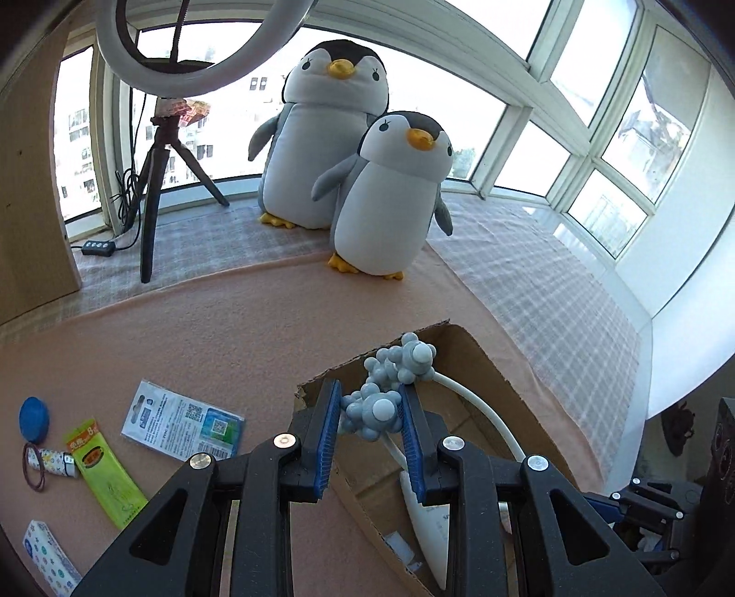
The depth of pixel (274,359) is 25.9 cm.
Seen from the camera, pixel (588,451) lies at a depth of 27.8 cm.
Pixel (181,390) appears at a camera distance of 20.9 cm.
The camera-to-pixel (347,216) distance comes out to 31.0 cm.
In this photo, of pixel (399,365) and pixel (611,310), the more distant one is pixel (611,310).
